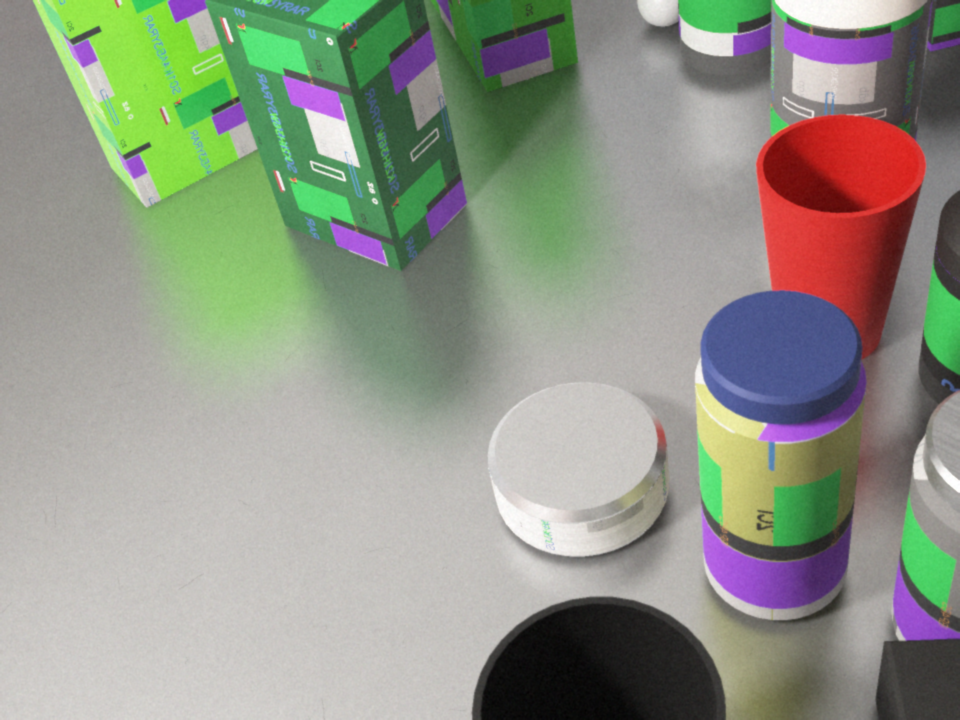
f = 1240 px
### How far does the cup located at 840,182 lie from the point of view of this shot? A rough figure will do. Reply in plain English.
I'd say 621 mm.

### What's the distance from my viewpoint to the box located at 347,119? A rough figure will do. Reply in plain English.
Its depth is about 667 mm.

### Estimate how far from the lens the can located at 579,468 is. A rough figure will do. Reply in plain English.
Depth: 574 mm.

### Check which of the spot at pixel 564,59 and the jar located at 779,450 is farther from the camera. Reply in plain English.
The spot at pixel 564,59.

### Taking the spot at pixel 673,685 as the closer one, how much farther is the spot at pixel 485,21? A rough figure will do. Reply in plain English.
By about 367 mm.

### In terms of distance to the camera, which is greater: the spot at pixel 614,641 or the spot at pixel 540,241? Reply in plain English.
My answer is the spot at pixel 540,241.

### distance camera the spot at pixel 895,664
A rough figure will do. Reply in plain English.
Maybe 467 mm.

